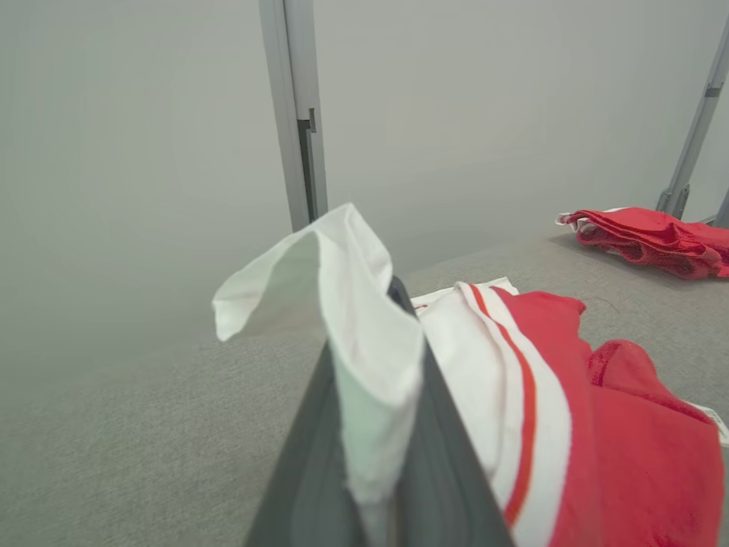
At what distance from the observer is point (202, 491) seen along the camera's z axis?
0.681 ft

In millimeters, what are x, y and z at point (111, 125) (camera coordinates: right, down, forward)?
(-297, -174, 438)

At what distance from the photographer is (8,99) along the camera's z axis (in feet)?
1.274

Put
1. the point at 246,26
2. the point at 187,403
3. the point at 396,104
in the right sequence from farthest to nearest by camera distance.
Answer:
the point at 396,104 → the point at 246,26 → the point at 187,403

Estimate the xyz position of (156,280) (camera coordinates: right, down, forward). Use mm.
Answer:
(-299, 10, 548)

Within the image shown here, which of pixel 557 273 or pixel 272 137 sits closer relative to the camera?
pixel 557 273

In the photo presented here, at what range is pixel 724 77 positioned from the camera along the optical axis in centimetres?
87.7

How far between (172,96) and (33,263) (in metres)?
0.274

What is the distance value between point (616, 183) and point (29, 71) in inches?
44.45

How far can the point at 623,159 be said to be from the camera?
2.857 ft

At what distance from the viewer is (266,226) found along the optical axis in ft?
1.893

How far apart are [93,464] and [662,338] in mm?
422

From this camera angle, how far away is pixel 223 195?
52.9 cm

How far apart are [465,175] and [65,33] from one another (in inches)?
23.52

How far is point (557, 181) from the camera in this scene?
0.807 meters

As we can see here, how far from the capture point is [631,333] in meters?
0.299

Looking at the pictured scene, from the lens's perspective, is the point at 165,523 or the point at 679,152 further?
the point at 679,152

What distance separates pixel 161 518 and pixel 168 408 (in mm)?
81

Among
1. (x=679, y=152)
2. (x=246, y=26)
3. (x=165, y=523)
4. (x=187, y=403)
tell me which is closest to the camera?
(x=165, y=523)

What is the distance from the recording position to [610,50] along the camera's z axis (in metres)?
0.691

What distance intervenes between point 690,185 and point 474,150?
0.881 metres

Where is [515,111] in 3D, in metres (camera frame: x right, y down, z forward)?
(0.281, -0.303, 0.667)

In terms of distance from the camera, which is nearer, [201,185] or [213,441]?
[213,441]
